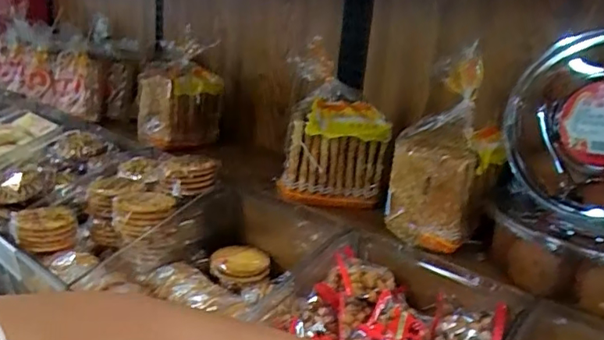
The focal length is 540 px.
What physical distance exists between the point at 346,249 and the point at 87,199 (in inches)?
16.69

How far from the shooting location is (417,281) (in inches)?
27.15

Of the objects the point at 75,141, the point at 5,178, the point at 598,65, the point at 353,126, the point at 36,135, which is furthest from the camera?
the point at 36,135

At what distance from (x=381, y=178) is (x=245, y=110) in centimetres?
48.7

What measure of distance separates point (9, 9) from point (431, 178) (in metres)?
1.374

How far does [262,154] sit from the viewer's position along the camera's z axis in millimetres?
1073

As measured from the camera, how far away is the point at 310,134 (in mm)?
773

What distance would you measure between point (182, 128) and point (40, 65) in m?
0.448

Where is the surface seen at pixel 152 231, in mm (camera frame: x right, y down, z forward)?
(-213, 87, 769)

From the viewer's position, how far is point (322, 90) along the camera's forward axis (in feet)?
2.696

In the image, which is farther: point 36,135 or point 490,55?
point 36,135

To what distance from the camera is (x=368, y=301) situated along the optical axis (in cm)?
63.0

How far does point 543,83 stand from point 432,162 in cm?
16.8

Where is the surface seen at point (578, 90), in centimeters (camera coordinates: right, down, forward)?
(33.3, -9.5, 64.9)

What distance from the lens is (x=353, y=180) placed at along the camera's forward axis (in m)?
0.820

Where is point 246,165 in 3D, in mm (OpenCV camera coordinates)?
(-110, -9, 1074)

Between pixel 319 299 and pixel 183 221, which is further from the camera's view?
pixel 183 221

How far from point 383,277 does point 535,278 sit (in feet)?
0.564

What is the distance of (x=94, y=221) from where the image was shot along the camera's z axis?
86.0cm

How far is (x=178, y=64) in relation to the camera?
1082mm

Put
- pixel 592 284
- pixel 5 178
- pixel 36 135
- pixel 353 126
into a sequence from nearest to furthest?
pixel 592 284 → pixel 353 126 → pixel 5 178 → pixel 36 135

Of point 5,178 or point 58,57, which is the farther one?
point 58,57

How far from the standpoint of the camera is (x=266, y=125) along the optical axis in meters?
1.258
